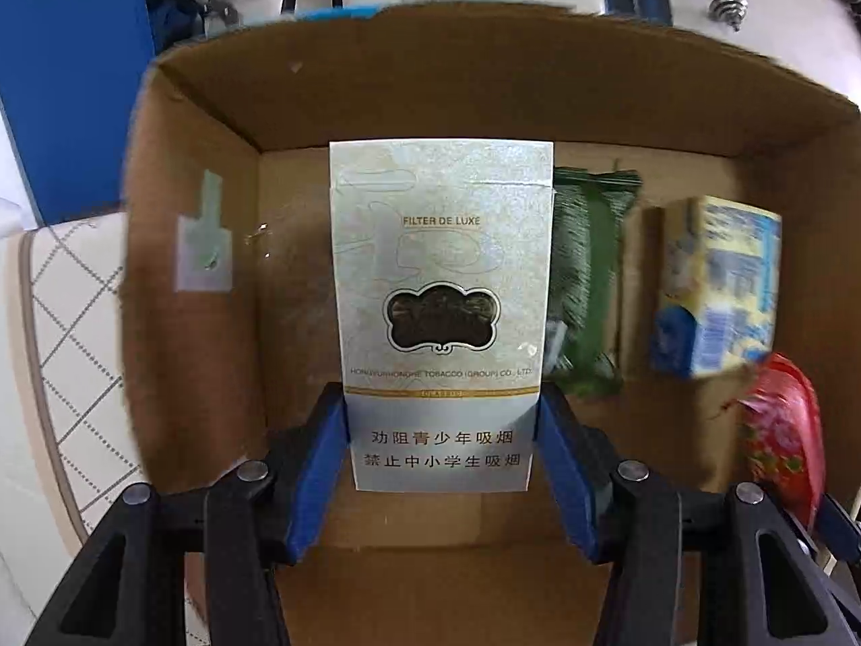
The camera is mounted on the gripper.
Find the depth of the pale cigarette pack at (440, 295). 9.9 cm
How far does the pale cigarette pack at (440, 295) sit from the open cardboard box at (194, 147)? 12.0 cm
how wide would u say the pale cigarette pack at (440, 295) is 5.1 cm
